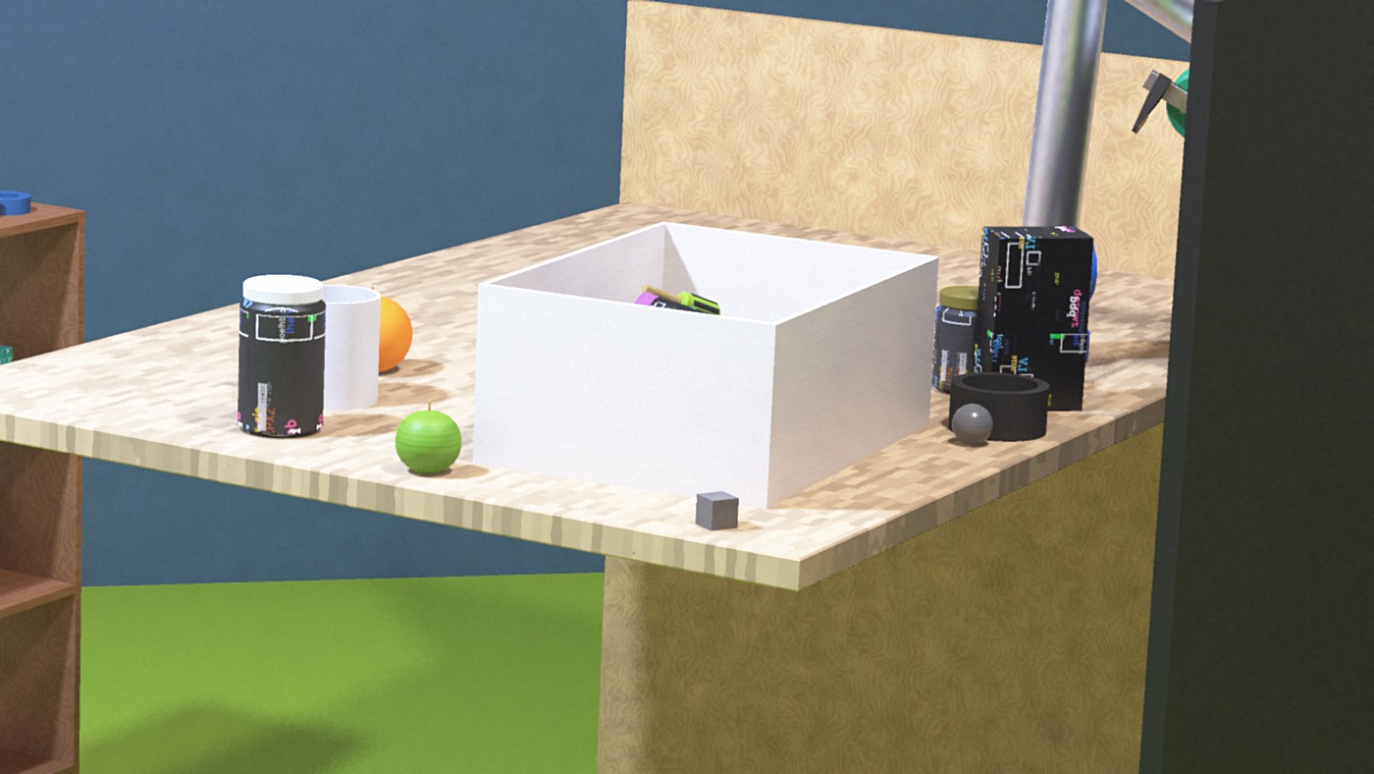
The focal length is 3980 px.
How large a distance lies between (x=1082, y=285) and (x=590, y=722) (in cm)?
207.4

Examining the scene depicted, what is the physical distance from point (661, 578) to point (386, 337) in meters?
1.226

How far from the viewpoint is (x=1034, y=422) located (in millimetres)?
3902

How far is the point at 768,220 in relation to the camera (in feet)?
16.477

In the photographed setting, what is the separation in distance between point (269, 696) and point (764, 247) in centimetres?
219.5

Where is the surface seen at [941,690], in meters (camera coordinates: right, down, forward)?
(0.321, 0.382, 5.016)

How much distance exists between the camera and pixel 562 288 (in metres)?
3.830

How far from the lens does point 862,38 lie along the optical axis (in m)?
4.914

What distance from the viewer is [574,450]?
366.5 centimetres

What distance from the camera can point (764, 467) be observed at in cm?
358.6

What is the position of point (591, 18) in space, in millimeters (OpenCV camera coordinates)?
(-157, -604, 6522)

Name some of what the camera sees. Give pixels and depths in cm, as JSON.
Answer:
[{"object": "ball", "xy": [972, 424], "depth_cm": 385.2}, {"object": "box", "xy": [1035, 307], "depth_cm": 400.4}]

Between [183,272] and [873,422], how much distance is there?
111.17 inches

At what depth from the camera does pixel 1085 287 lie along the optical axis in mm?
4010

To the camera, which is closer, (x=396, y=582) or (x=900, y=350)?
(x=900, y=350)

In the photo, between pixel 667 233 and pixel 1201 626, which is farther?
pixel 667 233

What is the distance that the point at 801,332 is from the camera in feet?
11.854

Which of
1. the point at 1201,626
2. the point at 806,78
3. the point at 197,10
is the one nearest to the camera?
the point at 1201,626
